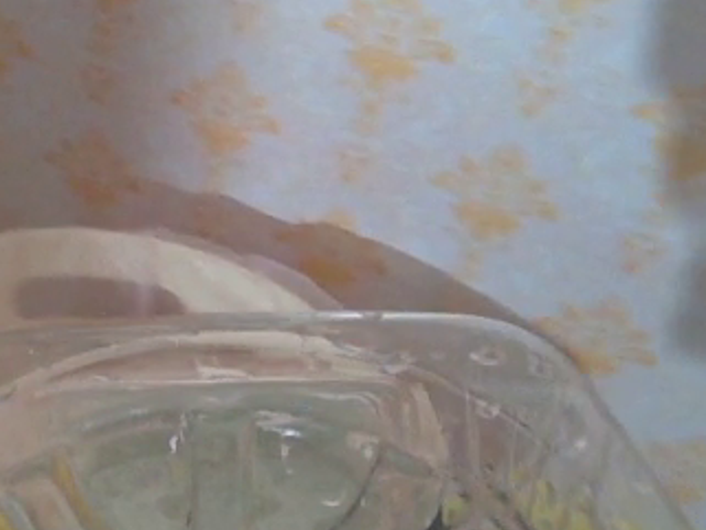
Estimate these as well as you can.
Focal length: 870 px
**Where along the depth axis is point x=69, y=56, counting from the camera?**
roughly 0.444m

**dist point x=69, y=56 to point x=509, y=18?**
roughly 0.226m

**depth of point x=535, y=216**
roughly 0.434m

**In this picture, how far from the camera is point x=49, y=115?**
roughly 0.466m

**What distance separates point x=432, y=304 from the camera?**
roughly 0.475m

**Point x=104, y=265 is how far from the camera?**
roughly 0.418m

